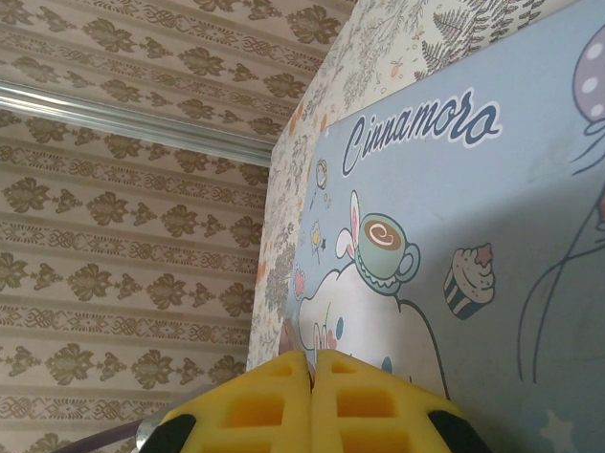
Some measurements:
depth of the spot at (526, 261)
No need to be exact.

~8 cm

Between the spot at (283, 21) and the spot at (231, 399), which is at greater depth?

the spot at (283, 21)

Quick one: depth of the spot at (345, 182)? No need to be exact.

~16 cm

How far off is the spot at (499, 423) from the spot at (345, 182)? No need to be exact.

~10 cm

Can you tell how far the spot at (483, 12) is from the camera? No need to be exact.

~20 cm

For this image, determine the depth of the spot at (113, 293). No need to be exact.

~69 cm

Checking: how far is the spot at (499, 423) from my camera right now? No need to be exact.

~8 cm

